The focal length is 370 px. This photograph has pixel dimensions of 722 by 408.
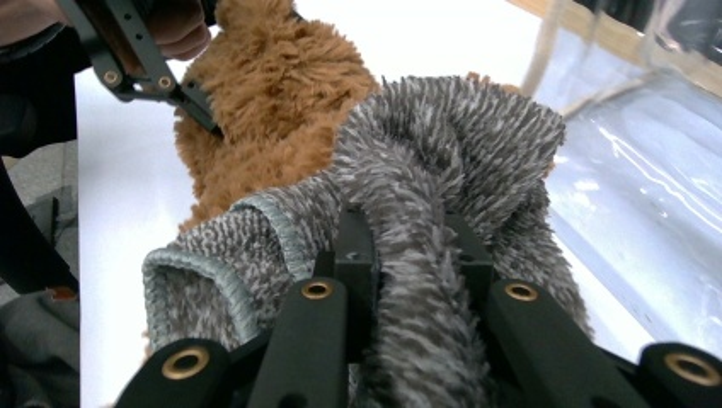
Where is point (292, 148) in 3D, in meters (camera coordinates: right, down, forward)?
(-0.031, -0.025, 0.168)

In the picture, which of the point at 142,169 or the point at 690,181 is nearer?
the point at 690,181

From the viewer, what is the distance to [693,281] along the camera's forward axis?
0.22m

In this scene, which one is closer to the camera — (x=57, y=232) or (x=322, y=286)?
(x=322, y=286)

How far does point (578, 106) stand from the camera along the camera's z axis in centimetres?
31.3

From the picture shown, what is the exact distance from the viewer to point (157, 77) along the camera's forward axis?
176 mm

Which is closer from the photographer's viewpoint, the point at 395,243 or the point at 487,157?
the point at 395,243

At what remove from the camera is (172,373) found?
2.15 inches

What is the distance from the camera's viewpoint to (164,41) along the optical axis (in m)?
0.24

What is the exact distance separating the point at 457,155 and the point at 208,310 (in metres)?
0.08

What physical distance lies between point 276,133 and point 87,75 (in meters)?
0.43

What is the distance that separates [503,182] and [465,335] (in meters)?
0.06

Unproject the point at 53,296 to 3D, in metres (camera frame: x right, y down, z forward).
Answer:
(-0.318, 0.096, 0.381)

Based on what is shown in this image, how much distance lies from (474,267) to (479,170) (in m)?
0.04

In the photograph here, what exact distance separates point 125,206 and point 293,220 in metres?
0.28

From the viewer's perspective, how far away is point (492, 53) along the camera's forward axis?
384mm

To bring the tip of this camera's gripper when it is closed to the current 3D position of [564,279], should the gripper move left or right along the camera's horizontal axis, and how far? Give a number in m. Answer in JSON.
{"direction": "right", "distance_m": 0.044}

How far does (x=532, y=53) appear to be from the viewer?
1.240 ft

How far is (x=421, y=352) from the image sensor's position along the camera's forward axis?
0.06 metres

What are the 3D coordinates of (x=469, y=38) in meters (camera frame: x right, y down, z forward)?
(0.120, -0.184, 0.407)

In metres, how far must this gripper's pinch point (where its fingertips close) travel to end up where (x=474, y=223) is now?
0.03

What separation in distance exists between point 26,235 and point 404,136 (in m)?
0.54

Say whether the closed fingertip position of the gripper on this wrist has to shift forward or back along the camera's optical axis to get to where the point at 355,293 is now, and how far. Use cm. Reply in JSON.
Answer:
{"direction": "back", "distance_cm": 3.8}

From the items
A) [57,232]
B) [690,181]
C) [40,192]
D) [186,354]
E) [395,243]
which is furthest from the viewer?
[40,192]

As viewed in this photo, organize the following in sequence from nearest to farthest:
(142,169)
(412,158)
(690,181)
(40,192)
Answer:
(412,158), (690,181), (142,169), (40,192)

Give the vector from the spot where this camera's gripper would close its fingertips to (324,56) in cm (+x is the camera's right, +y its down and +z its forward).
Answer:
(-2.7, -8.0, 7.1)

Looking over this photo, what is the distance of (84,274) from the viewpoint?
273mm
